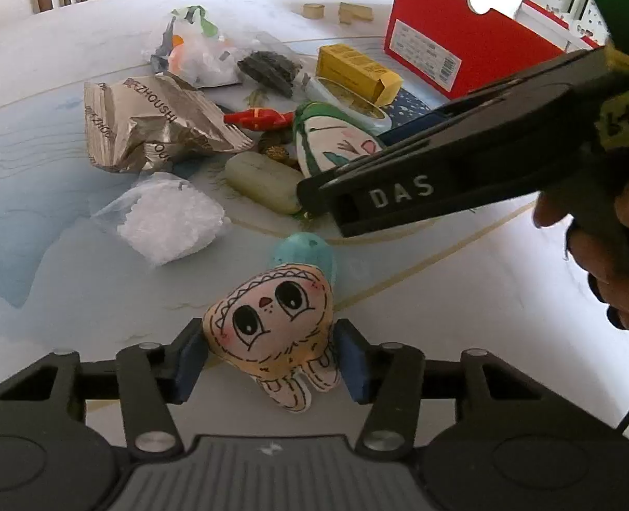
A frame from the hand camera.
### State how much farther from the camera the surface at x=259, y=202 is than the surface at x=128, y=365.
About 5.6 inches

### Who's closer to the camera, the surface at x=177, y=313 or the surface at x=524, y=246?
The surface at x=177, y=313

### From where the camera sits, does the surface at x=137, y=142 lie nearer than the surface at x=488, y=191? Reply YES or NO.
NO

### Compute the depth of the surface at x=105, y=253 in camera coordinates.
About 7.5 inches

